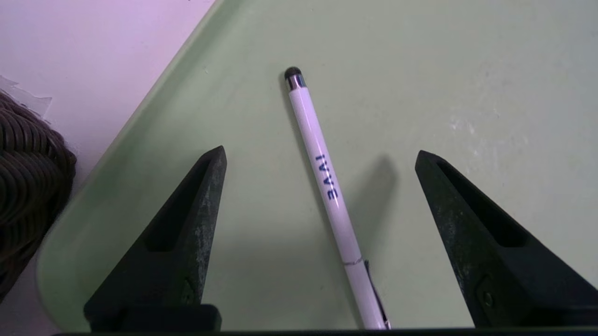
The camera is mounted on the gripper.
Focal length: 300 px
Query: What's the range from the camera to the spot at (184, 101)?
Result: 144 mm
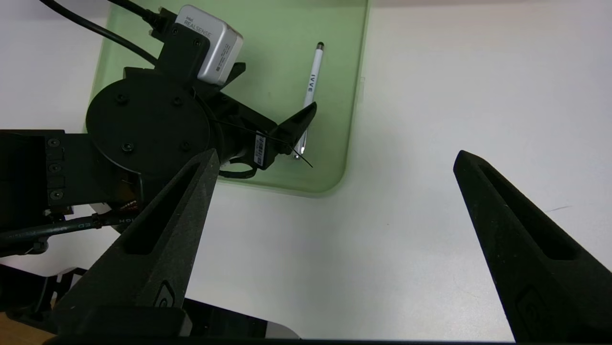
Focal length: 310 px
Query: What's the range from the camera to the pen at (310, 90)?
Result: 358 mm
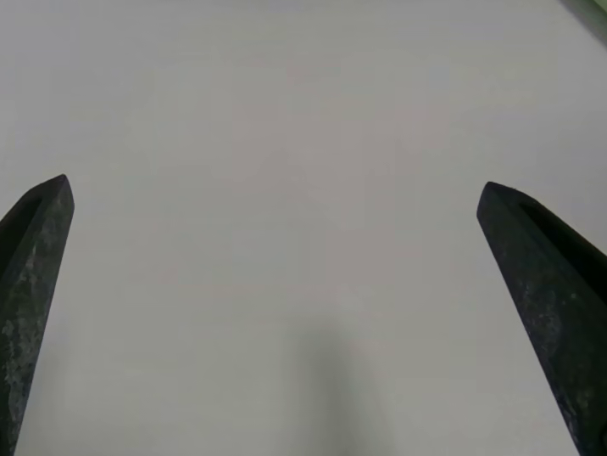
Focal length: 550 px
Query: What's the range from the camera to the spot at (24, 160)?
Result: 288 mm
